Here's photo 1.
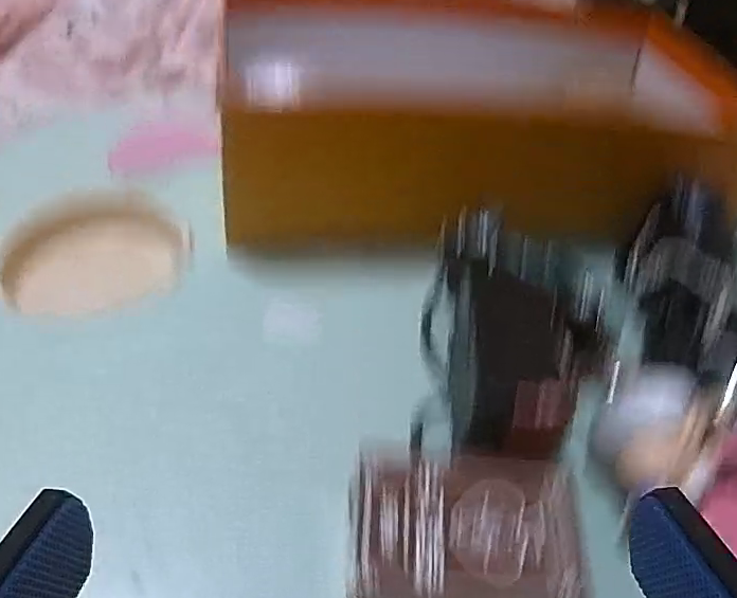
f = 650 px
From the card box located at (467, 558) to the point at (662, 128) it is 18.7 cm.
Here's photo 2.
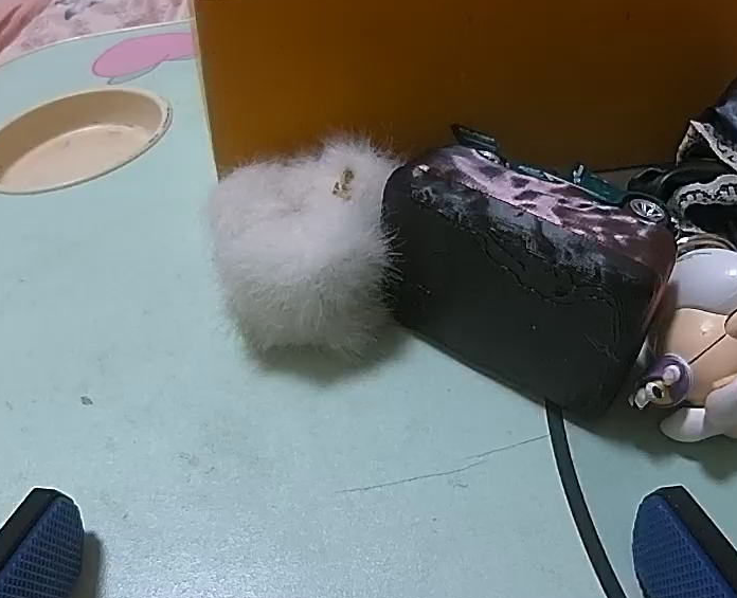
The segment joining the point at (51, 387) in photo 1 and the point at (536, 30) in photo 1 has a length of 30.8 cm.
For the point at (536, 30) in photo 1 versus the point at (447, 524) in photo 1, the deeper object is the point at (536, 30) in photo 1.
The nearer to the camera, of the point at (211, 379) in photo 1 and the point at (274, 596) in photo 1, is the point at (274, 596) in photo 1.
